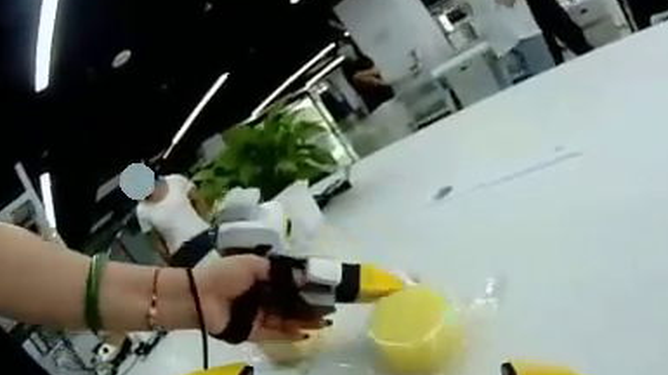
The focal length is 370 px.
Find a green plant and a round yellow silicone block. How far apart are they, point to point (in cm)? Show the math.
Green plant: pixel (268, 153), depth ≈ 84.9 cm
Round yellow silicone block: pixel (415, 330), depth ≈ 28.9 cm
Difference in the image plane ≈ 37.4 cm
Depth difference = 84.9 - 28.9 = 56.0 cm
Distance = sqrt(difference in the image plane^2 + depth difference^2) = sqrt(37.4^2 + 56.0^2) = 67.3 cm
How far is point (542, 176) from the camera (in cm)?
45.9
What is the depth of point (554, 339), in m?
0.236
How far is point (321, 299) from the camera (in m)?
0.331
